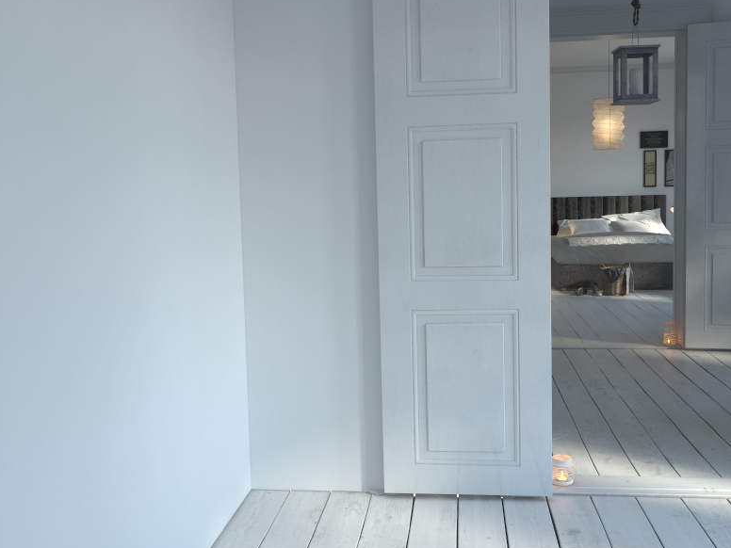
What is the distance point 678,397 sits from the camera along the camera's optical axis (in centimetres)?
485

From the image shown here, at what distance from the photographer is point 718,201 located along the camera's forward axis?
19.7 ft

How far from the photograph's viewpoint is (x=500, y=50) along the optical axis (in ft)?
10.4

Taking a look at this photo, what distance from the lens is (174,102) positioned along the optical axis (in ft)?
8.68

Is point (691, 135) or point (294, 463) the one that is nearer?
point (294, 463)

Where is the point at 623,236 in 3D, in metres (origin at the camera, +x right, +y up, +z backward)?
(2.98, 0.43, -9.68)

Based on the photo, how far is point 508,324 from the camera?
328cm

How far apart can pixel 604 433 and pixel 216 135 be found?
2449 mm

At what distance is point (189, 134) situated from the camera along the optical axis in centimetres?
279

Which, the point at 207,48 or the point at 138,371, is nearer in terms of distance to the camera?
the point at 138,371

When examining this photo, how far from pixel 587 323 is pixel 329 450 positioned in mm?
4505

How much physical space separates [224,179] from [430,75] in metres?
0.89

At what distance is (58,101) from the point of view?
188 centimetres

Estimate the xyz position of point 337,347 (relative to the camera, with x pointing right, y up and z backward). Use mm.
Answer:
(-114, -303, -3432)

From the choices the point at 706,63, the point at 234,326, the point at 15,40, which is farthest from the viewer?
the point at 706,63

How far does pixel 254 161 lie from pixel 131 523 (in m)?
1.61

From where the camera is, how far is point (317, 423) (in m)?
3.48

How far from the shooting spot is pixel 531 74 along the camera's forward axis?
316 centimetres

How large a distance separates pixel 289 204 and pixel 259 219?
0.14 meters

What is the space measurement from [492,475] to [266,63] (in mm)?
1878

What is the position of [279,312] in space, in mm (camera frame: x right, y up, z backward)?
(-356, -157, -3445)

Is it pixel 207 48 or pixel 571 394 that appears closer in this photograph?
pixel 207 48

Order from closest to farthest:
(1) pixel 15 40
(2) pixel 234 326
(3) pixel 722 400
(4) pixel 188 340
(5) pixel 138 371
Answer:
1. (1) pixel 15 40
2. (5) pixel 138 371
3. (4) pixel 188 340
4. (2) pixel 234 326
5. (3) pixel 722 400
